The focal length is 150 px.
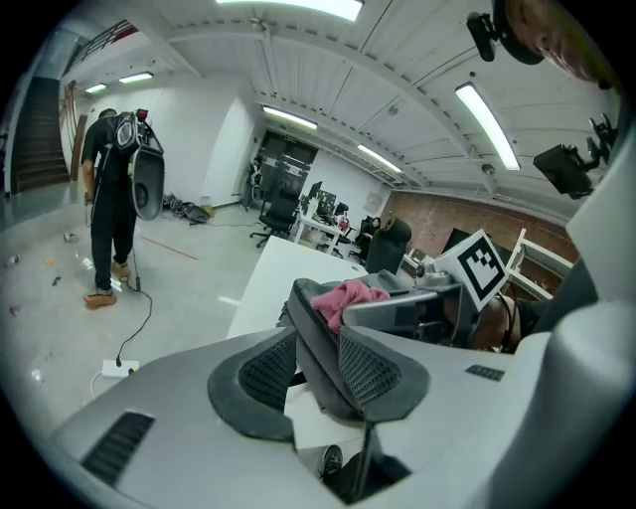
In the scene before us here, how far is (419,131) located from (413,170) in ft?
5.516

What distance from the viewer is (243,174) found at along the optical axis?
4039 mm

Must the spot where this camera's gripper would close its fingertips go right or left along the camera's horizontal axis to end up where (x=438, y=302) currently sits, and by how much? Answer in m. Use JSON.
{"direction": "right", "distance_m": 0.115}

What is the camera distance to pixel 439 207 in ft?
10.099

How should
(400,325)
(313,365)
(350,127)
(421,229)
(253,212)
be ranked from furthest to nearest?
(253,212)
(421,229)
(350,127)
(313,365)
(400,325)

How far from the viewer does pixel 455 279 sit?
125mm

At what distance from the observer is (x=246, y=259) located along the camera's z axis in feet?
6.243

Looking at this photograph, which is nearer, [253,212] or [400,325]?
[400,325]

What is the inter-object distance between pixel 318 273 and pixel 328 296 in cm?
45.0

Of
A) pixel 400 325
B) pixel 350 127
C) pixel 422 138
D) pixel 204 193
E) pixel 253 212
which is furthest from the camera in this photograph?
pixel 253 212

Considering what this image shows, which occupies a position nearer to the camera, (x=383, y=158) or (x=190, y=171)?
(x=190, y=171)

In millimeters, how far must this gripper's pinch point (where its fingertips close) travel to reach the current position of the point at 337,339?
122

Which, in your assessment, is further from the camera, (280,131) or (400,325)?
(280,131)

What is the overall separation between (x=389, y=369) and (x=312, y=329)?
18.8 cm

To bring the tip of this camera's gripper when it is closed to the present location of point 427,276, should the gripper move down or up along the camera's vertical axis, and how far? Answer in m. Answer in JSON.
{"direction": "up", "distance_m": 0.024}

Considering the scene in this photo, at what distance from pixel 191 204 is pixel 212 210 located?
16.83 inches

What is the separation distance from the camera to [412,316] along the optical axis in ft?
0.428

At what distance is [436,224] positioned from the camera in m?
3.067

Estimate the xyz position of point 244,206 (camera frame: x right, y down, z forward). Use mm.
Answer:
(-2300, -1484, 4275)

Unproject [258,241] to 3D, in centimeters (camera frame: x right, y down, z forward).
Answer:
(-108.0, -23.2, 258.2)

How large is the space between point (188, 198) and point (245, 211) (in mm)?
1786

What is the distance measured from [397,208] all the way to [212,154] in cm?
526.9

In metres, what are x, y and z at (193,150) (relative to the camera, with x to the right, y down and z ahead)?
(-2.356, -1.941, 1.980)

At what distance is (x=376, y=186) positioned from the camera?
490.7 centimetres

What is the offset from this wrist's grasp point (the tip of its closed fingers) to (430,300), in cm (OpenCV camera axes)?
(10.5, -0.6, 1.9)

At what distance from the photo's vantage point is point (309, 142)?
4074mm

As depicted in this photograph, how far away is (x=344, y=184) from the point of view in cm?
483.7
